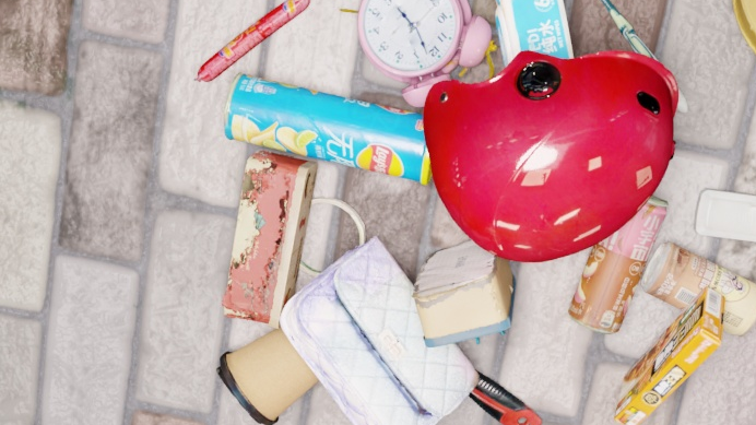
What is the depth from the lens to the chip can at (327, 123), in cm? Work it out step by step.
Edge pixels: (226, 107), (428, 152)
Real span across the view ~ 20.9 cm
Apparent span = sqrt((428 - 226)**2 + (152 - 107)**2) = 207 px
Focal length ~ 1000 px
Distance from the camera = focal length * real span / apparent span = 1000 * 20.9 / 207 = 101.0 cm
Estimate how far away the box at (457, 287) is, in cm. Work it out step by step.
Edge pixels: (465, 241), (465, 341)
Real span across the view ~ 9.7 cm
Apparent span = 341 - 241 = 100 px
Distance from the camera = focal length * real span / apparent span = 1000 * 9.7 / 100 = 97.0 cm
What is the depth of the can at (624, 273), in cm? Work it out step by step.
Edge pixels: (650, 197), (595, 331)
Real span across the view ~ 14.8 cm
Apparent span = sqrt((650 - 595)**2 + (331 - 197)**2) = 145 px
Distance from the camera = focal length * real span / apparent span = 1000 * 14.8 / 145 = 102.1 cm
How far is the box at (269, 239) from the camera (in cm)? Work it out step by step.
Edge pixels: (283, 154), (252, 321)
Real span across the view ~ 17.3 cm
Apparent span = sqrt((283 - 252)**2 + (321 - 154)**2) = 170 px
Distance from the camera = focal length * real span / apparent span = 1000 * 17.3 / 170 = 101.8 cm
